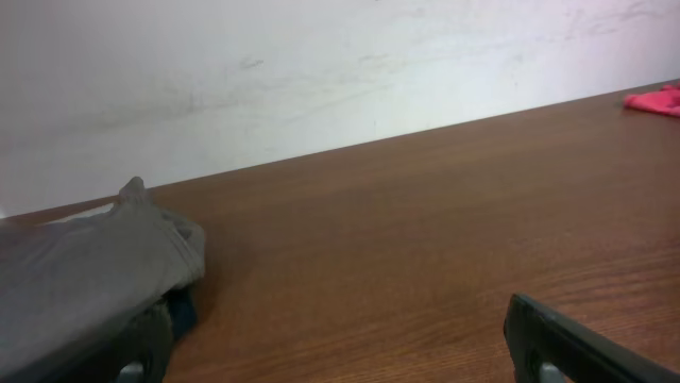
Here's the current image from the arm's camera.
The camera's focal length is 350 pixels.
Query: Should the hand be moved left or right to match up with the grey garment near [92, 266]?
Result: Left, no doubt.
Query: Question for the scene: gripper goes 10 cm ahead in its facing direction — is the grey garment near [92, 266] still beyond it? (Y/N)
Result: Y
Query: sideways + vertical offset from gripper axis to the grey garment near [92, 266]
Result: Go 21.4 cm to the left and 11.5 cm down.
